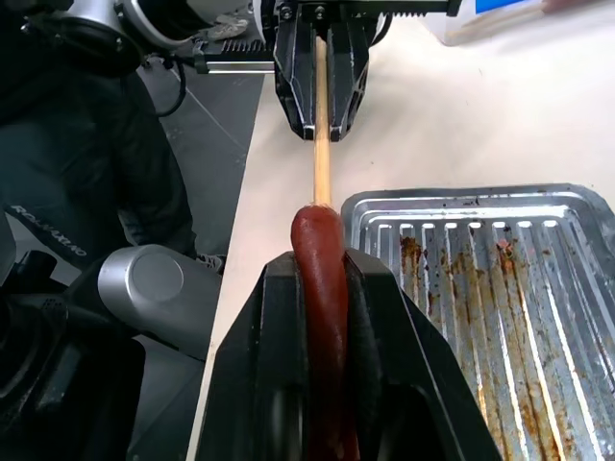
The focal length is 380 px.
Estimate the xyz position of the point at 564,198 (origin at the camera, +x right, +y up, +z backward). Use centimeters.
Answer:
(14.9, 1.8, -21.2)

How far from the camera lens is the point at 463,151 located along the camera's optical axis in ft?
0.870

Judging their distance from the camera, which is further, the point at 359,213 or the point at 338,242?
the point at 359,213

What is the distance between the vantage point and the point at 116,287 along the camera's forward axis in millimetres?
356

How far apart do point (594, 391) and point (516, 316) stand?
4.1 centimetres

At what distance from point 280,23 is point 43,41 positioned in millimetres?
220

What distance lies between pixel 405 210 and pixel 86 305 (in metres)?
0.314

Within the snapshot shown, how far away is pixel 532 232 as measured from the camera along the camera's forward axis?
20.7 centimetres

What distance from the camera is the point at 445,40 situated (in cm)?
35.6

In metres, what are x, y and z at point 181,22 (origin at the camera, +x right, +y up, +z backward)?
(-0.088, 0.152, -0.275)

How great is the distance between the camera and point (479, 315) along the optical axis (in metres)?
0.188

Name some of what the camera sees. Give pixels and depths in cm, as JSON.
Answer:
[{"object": "reddish-brown sausage", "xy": [322, 260], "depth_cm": 7.9}]

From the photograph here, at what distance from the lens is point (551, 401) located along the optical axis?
158 millimetres

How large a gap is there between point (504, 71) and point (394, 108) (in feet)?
0.327

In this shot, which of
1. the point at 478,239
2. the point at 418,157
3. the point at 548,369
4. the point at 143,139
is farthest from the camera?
the point at 143,139

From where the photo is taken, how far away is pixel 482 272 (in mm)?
200

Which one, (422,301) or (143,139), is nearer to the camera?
(422,301)

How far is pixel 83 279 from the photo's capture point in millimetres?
390
